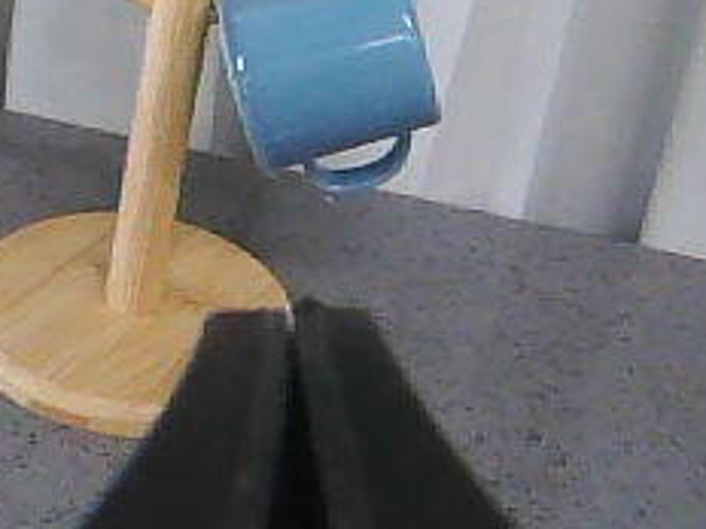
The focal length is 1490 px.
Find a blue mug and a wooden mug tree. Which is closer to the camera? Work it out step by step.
Blue mug: pixel (327, 59), depth ≈ 50.9 cm
Wooden mug tree: pixel (83, 311), depth ≈ 56.3 cm
Comparison: 50.9 < 56.3
Answer: blue mug
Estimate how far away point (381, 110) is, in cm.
51.8
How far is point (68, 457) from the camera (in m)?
0.51
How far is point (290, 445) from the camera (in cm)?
9.5
